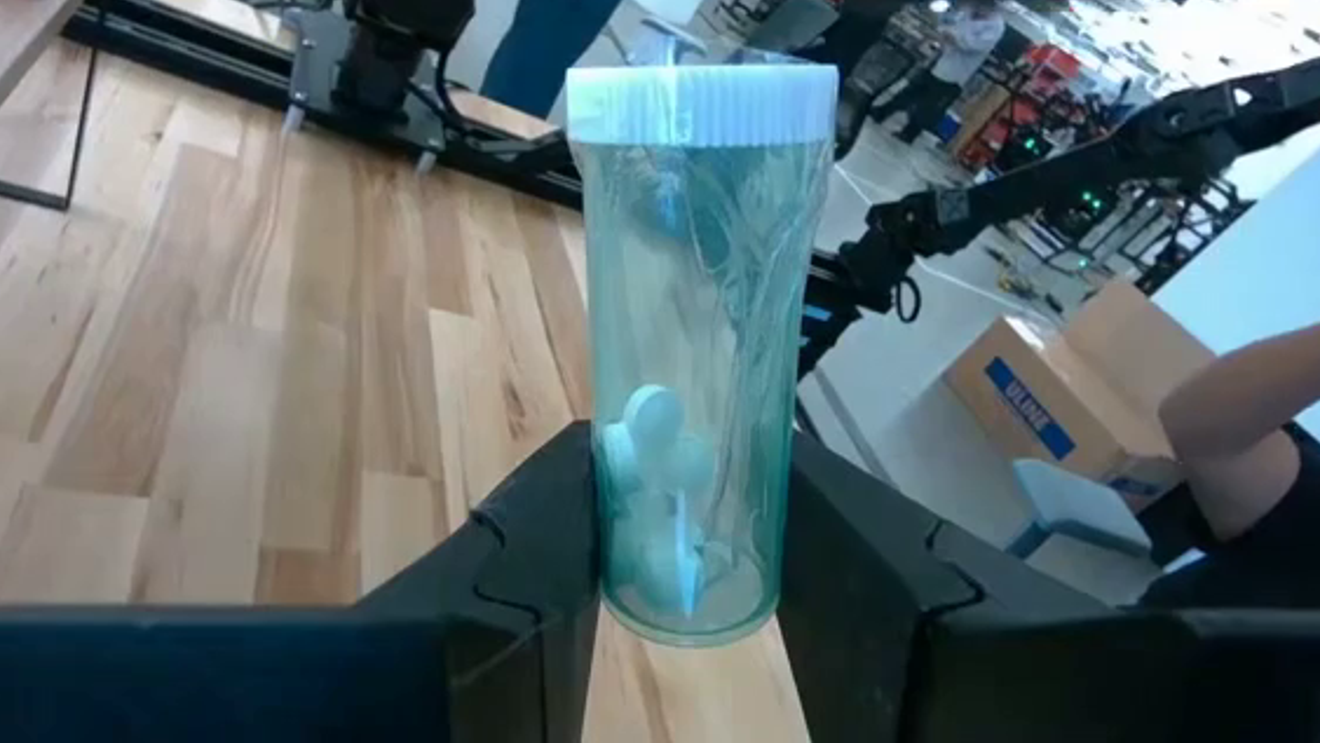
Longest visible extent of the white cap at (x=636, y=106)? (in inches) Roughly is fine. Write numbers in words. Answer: one inch
